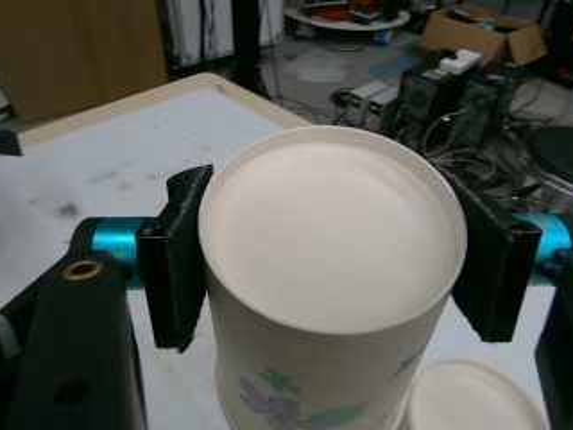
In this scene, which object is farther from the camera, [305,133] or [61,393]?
[305,133]

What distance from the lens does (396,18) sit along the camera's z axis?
9.530 feet

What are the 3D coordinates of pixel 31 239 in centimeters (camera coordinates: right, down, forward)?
(-28.9, 2.7, 44.1)

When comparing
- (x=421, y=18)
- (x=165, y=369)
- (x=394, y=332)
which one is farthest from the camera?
(x=421, y=18)

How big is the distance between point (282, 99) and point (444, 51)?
2.833 ft

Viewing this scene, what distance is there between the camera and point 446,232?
82mm

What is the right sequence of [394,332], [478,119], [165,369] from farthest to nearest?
1. [478,119]
2. [165,369]
3. [394,332]

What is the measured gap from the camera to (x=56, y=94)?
1.81 meters

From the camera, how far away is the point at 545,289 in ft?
1.37

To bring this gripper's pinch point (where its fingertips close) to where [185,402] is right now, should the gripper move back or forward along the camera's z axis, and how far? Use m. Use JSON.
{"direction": "forward", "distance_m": 0.205}

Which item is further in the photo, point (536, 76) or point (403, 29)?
point (403, 29)

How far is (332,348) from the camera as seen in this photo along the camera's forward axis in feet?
0.23

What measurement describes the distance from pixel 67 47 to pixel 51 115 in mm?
332

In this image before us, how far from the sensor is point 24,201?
1.597 ft

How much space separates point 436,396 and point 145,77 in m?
2.18

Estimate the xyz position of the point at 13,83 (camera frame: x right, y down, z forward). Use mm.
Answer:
(-1183, -571, 1684)

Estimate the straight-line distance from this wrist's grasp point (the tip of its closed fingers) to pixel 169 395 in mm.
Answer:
274

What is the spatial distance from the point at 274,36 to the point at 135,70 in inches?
39.76

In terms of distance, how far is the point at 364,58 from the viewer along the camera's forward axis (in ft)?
8.62

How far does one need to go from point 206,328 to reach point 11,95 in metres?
1.86

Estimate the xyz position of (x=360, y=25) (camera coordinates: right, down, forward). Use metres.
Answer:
(0.516, -1.311, 2.682)

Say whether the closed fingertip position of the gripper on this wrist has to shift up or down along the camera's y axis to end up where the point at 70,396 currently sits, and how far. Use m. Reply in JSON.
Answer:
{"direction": "down", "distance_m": 0.016}

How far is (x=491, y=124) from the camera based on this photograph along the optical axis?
1739 millimetres

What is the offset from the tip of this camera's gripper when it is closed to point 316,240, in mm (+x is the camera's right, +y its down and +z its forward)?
(-4, -1, -31)

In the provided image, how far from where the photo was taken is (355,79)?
2.37 metres

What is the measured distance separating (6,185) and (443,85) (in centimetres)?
151.8
